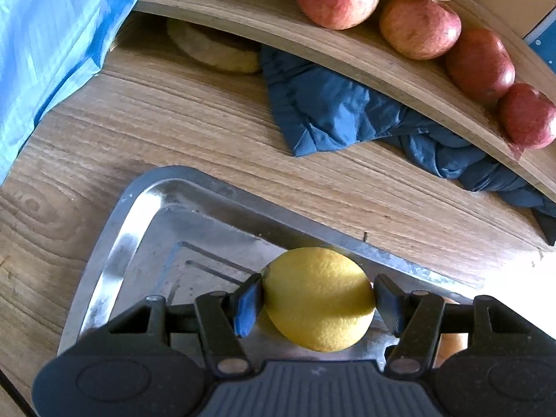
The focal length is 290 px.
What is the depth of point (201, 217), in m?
0.171
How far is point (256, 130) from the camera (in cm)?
21.2
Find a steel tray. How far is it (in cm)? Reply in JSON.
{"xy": [183, 234], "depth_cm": 16.3}
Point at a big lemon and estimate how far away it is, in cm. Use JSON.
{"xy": [319, 300], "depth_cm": 12.0}
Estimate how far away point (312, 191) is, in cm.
20.9
